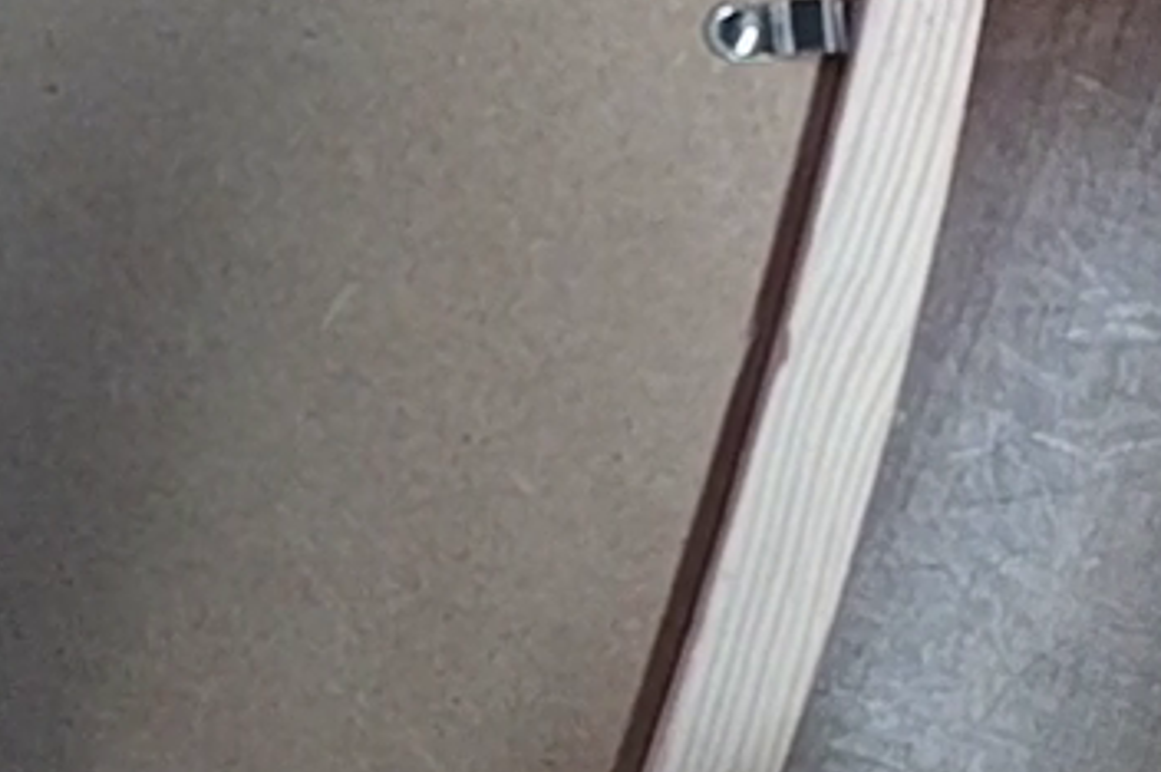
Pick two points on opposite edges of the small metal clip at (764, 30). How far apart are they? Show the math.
True size ≈ 1.9 cm
Opposite edges: (707, 35), (852, 23)
Size in the image = √((852 - 707)² + (35 - 23)²) = 145 px
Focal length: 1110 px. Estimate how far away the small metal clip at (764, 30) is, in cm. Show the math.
Distance = focal length · true size / size in the image = 1110 · 1.9 / 145 = 14.5 cm
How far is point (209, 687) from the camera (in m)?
0.133
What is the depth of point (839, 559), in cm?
12.2
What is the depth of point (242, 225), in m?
0.139
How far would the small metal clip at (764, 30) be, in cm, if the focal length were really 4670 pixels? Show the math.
Distance = focal length · true size / size in the image = 4670 · 1.9 / 145 = 61.2 cm
